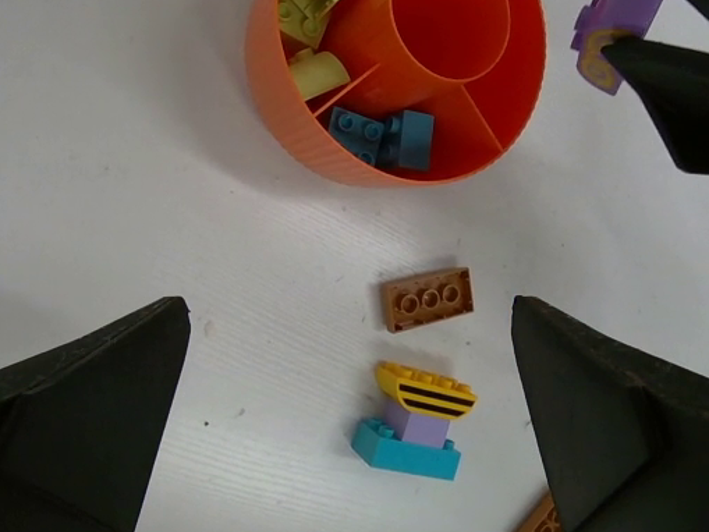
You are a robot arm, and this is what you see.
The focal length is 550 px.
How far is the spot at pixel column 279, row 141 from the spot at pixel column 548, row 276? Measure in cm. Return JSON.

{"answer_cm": 23.6}

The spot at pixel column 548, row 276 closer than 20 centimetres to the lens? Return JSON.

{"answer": false}

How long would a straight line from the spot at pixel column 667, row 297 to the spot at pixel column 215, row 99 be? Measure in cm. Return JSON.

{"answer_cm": 40.7}

